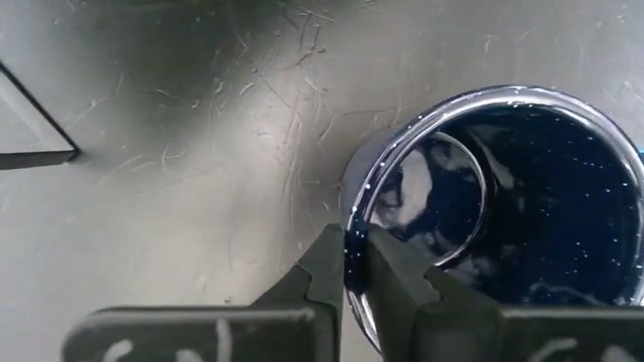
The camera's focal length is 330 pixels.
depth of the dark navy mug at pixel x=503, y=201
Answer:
159 mm
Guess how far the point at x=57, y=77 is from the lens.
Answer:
176 mm
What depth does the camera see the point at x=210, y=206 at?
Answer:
187 mm
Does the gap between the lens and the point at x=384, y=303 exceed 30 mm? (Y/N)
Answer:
Y
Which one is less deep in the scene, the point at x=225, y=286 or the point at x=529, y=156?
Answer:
the point at x=529, y=156
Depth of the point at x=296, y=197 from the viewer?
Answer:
189 mm
